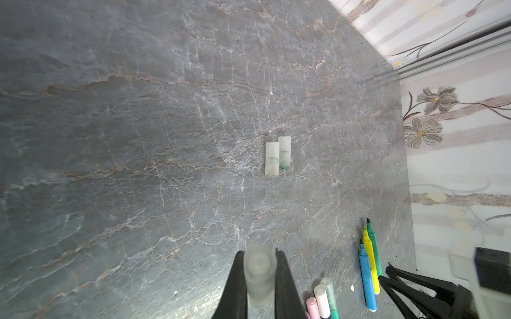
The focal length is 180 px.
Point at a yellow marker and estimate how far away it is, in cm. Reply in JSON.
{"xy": [368, 244], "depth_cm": 32.5}
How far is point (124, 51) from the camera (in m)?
0.127
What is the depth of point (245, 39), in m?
0.197
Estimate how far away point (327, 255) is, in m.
0.263
